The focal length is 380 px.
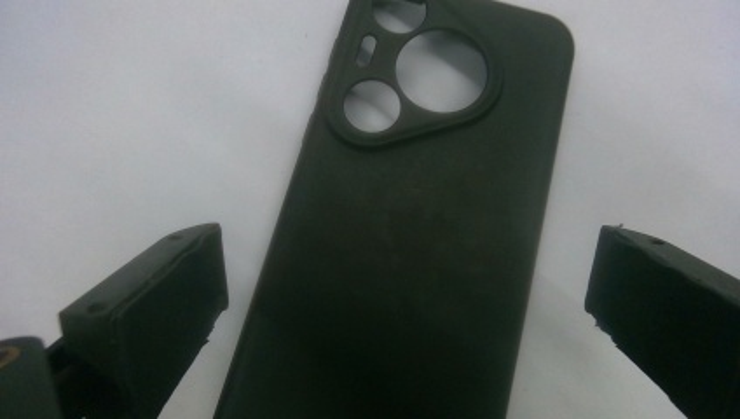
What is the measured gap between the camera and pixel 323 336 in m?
0.107

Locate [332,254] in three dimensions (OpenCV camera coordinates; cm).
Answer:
(-1.1, 1.3, 11.1)

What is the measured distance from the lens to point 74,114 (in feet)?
0.418

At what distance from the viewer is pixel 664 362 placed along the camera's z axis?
6.9 centimetres

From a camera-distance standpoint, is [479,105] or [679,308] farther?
[479,105]

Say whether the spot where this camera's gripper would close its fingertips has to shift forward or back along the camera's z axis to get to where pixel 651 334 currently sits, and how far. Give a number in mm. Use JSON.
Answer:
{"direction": "back", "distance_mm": 41}

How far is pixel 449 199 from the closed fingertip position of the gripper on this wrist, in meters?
0.018

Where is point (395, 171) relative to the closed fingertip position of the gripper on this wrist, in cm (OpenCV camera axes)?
(-0.1, -1.8, 0.3)

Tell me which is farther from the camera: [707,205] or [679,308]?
[707,205]

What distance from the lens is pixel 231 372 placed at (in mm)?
106

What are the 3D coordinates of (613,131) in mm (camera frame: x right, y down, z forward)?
(83, -27, 129)

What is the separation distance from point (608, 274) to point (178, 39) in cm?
14.9

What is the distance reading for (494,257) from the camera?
0.112m

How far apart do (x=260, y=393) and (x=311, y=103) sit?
9.1cm

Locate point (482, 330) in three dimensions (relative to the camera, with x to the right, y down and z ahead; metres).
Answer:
(0.032, 0.035, 0.108)

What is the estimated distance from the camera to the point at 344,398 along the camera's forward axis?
10.5 cm

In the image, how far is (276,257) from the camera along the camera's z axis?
0.364 feet

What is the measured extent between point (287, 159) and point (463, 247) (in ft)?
0.206

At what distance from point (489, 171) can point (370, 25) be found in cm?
6.3

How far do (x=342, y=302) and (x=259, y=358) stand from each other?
2.8cm

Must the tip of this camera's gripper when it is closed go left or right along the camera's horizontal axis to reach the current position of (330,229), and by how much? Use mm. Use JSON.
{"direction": "left", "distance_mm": 20}

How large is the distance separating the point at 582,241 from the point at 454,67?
7.2 cm

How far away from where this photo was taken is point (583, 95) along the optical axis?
13.1 cm

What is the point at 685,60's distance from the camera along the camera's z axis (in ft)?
0.441

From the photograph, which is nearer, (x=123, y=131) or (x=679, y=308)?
(x=679, y=308)
